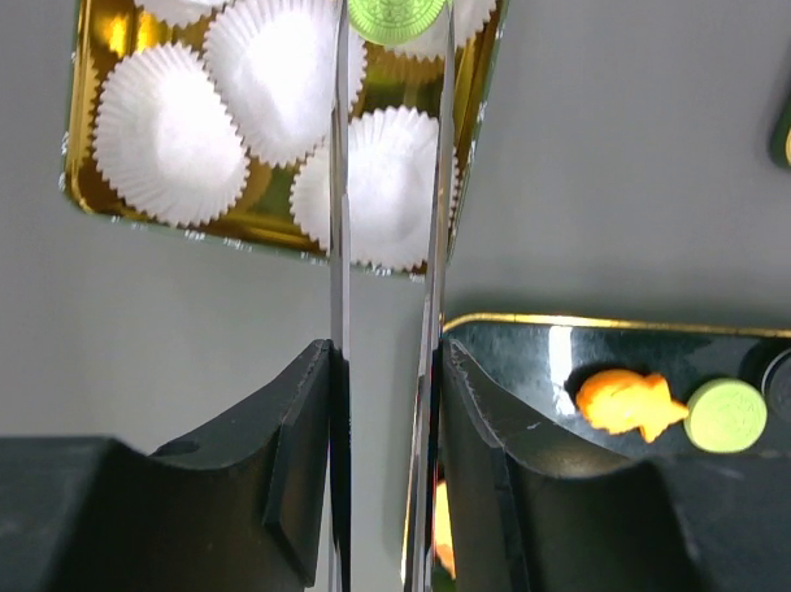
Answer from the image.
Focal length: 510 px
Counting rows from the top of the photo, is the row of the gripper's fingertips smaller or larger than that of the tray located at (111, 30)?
larger
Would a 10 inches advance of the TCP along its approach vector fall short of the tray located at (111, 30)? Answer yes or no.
no
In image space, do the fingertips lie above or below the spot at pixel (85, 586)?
above
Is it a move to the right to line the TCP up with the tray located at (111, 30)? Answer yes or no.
no
